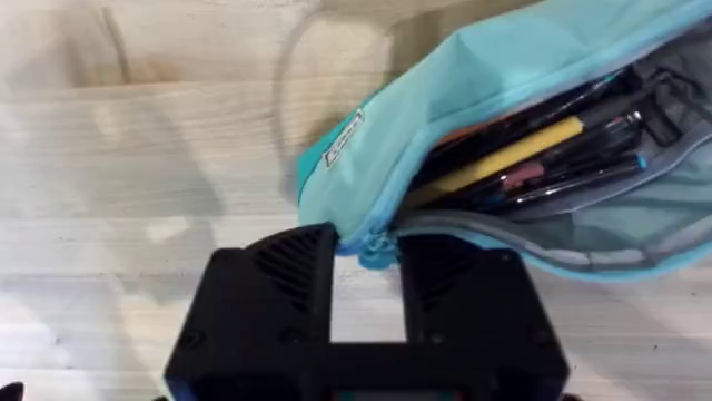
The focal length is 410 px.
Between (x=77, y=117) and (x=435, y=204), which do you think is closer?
(x=435, y=204)

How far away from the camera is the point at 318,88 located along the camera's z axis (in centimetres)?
25.4

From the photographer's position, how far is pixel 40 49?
0.259m

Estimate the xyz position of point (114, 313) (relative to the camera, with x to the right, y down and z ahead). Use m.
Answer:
(-0.197, 0.095, 0.325)

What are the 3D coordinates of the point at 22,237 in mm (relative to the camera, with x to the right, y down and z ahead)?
(-256, 33, 308)

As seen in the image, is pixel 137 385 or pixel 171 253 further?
pixel 137 385

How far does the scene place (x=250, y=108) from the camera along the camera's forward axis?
261 mm

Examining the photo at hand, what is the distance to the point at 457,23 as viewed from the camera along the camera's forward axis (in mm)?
235

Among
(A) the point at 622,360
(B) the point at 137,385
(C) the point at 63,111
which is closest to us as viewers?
(C) the point at 63,111

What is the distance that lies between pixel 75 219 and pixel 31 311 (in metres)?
0.101

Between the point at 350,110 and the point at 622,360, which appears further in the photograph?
the point at 622,360

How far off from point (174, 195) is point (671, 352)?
14.77 inches

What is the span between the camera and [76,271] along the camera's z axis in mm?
314

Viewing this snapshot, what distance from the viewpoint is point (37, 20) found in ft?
0.832

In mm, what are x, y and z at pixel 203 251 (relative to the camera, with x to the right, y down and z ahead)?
(-116, 41, 299)

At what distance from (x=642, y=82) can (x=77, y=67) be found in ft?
1.089

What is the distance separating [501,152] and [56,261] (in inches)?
13.07

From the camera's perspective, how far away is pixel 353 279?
297mm

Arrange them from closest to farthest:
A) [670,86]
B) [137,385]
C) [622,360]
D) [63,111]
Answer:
1. [670,86]
2. [63,111]
3. [622,360]
4. [137,385]

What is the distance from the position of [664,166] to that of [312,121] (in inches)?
7.87

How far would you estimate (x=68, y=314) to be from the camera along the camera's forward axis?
0.329 meters

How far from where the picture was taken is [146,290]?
31.5 centimetres

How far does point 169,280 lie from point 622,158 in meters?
0.312
